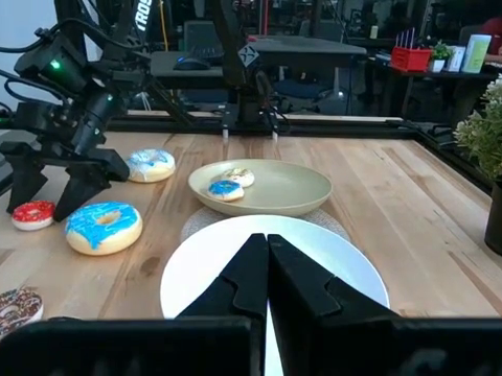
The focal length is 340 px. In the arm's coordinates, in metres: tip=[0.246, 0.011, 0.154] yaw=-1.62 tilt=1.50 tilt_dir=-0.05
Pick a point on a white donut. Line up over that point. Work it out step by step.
White donut: at (151, 162)
Spot straight below the gripper: below the image
Gap right in the image ≈ -0.144 m
Gap up in the image ≈ 0.405 m
Image right, in the arm's axes = (cos(yaw), sin(yaw)) = (cos(-1.62), sin(-1.62)) = (-0.049, -0.999)
Image up, in the arm's axes = (-sin(yaw), cos(yaw)) = (0.999, -0.049)
Move = gap right · image right + gap up · image up = -0.144 · (-0.049, -0.999) + 0.405 · (0.999, -0.049) = (0.412, 0.124) m
Target = tip + move = (0.246, 0.011) + (0.412, 0.124) = (0.658, 0.135) m
Length of the move = √(0.412² + 0.124²) = 0.430 m
Lined up before the move (within 0.02 m)? 0.430 ≥ 0.02, so no
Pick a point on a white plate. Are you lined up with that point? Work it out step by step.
White plate: at (202, 256)
Spot straight below the gripper: below the image
Gap right in the image ≈ -0.044 m
Gap up in the image ≈ 0.185 m
Image right, in the arm's axes = (cos(yaw), sin(yaw)) = (cos(-1.62), sin(-1.62)) = (-0.049, -0.999)
Image up, in the arm's axes = (-sin(yaw), cos(yaw)) = (0.999, -0.049)
Move = gap right · image right + gap up · image up = -0.044 · (-0.049, -0.999) + 0.185 · (0.999, -0.049) = (0.187, 0.035) m
Target = tip + move = (0.246, 0.011) + (0.187, 0.035) = (0.433, 0.046) m
Length of the move = √(0.187² + 0.035²) = 0.190 m
Lined up (within 0.02 m)? 0.190 ≥ 0.02, so no
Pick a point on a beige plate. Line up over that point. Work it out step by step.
Beige plate: at (288, 192)
Spot straight below the gripper: below the image
Gap right in the image ≈ 0.061 m
Gap up in the image ≈ 0.348 m
Image right, in the arm's axes = (cos(yaw), sin(yaw)) = (cos(-1.62), sin(-1.62)) = (-0.049, -0.999)
Image up, in the arm's axes = (-sin(yaw), cos(yaw)) = (0.999, -0.049)
Move = gap right · image right + gap up · image up = 0.061 · (-0.049, -0.999) + 0.348 · (0.999, -0.049) = (0.345, -0.078) m
Target = tip + move = (0.246, 0.011) + (0.345, -0.078) = (0.591, -0.067) m
Length of the move = √(0.345² + (-0.078)²) = 0.354 m
Lined up before the move (within 0.02 m)? 0.354 ≥ 0.02, so no
